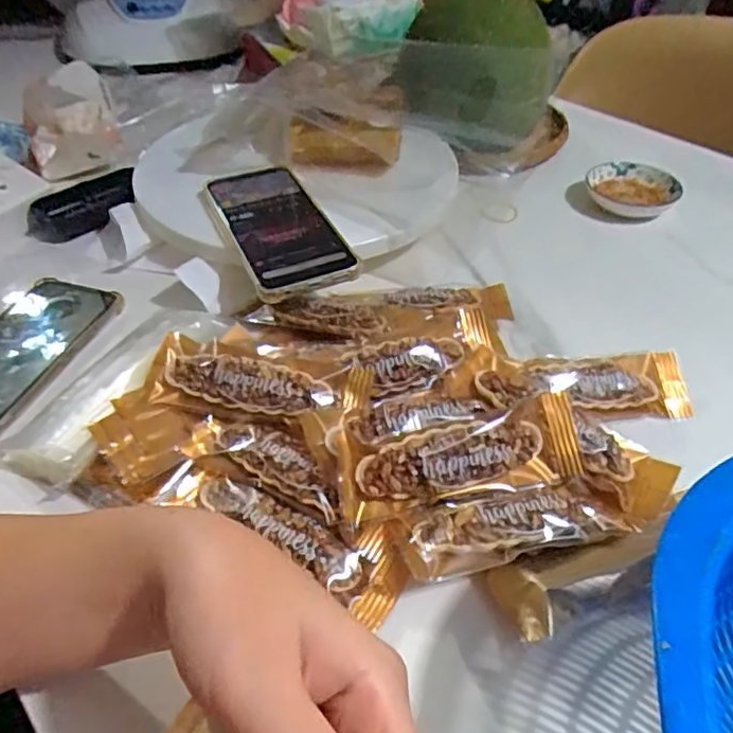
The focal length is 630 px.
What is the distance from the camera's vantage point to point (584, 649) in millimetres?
311

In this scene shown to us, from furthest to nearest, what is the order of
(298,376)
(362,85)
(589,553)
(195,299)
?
(362,85), (195,299), (298,376), (589,553)

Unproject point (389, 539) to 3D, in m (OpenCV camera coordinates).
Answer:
(0.012, 0.092, 0.338)

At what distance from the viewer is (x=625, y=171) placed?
64.2cm

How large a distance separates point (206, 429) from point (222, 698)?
0.22 m

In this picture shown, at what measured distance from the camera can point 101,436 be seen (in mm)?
371

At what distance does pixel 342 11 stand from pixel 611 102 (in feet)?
1.45

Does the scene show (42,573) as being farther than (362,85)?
No

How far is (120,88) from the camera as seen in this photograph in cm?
85.4

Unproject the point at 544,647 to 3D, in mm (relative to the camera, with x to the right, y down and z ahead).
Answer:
(87, 137, 311)

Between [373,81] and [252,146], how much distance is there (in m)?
0.14

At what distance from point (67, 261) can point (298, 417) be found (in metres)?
0.32

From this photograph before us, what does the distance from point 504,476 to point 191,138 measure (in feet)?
1.55

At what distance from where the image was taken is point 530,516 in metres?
0.33

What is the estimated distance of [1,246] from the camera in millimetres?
552

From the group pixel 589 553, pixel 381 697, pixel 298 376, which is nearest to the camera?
pixel 381 697

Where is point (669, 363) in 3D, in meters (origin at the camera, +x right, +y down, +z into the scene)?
(0.207, -0.002, 0.431)

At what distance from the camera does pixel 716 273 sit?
58.0 centimetres

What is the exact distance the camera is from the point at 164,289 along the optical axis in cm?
52.1

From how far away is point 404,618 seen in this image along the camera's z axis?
323 mm

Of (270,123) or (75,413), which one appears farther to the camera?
(270,123)

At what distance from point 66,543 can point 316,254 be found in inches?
10.88

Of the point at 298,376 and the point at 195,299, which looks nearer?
the point at 298,376
